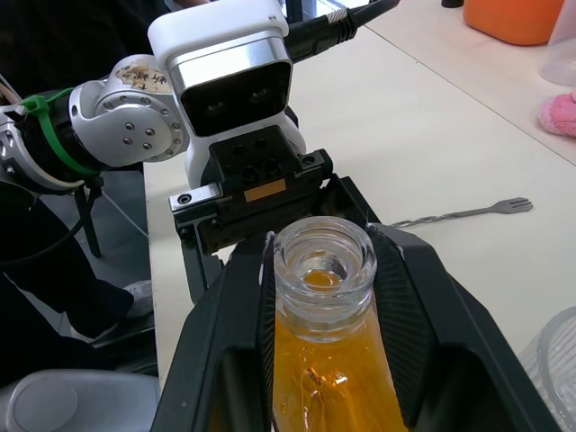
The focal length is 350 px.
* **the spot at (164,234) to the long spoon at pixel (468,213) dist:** 27.1 cm.
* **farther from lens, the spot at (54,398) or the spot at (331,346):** The spot at (54,398).
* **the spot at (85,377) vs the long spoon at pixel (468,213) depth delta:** 8.5 cm.
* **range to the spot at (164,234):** 32.5 cm.
